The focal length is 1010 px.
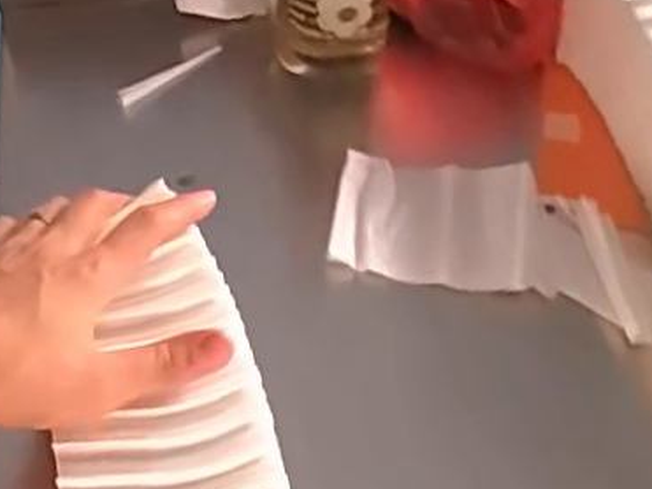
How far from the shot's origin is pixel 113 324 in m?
0.478

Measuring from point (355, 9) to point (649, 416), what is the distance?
0.305 metres

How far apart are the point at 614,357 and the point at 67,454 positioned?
31.2 cm

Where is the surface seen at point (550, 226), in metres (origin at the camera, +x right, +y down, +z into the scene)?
(0.137, -0.012, 0.631)

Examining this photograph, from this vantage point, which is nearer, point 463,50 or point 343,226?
point 343,226

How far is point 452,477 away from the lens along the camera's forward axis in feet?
1.934

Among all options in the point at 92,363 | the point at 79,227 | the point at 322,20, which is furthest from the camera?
the point at 322,20

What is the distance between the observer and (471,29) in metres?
0.699

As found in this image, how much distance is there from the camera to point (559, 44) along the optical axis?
709 millimetres

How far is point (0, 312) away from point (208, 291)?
0.348ft

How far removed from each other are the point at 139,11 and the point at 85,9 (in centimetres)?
4.2

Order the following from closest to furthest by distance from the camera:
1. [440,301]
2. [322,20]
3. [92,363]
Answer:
[92,363], [440,301], [322,20]

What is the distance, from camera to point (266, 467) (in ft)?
1.453

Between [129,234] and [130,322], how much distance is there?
42 millimetres

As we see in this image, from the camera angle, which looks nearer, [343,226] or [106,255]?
[106,255]

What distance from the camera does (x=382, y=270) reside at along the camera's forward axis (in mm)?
613

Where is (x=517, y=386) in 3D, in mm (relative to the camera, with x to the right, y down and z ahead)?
(108, 80, 594)

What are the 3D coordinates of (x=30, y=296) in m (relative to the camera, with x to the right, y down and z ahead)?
(-0.128, 0.023, 0.432)

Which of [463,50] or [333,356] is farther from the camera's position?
[463,50]

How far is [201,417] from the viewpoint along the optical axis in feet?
1.482

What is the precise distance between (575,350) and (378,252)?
0.410 feet

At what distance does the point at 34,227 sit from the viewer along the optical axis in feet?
1.567

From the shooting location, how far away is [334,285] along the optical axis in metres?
0.622
